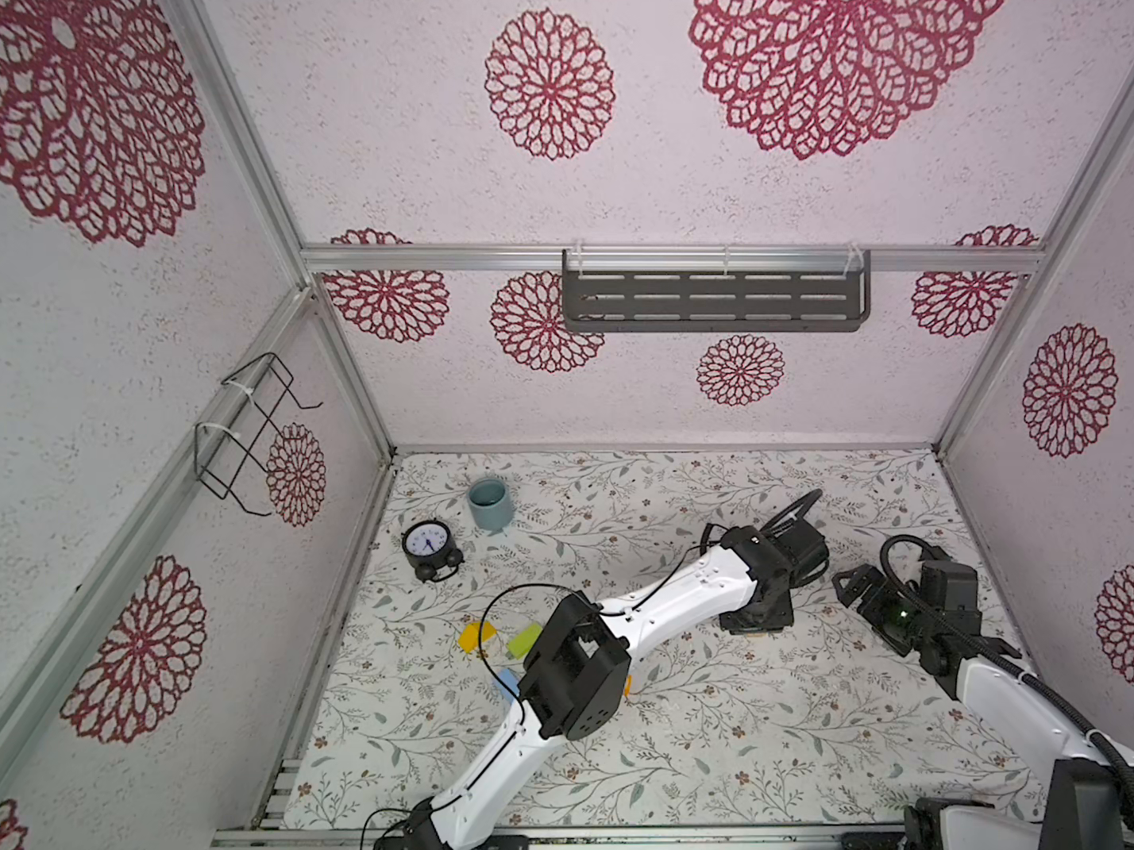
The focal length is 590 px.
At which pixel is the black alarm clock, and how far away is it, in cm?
(429, 545), 105.0 cm
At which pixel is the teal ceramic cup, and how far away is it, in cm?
(491, 507), 106.4 cm
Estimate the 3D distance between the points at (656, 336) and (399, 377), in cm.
49.8
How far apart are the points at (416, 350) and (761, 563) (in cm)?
79.1
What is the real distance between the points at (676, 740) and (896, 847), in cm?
31.2
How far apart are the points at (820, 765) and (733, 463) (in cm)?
59.9
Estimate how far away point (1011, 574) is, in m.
1.095
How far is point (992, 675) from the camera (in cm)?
58.6
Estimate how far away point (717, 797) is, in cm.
81.4
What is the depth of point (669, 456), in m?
1.234
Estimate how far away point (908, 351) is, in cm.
111.9
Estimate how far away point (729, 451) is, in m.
1.252
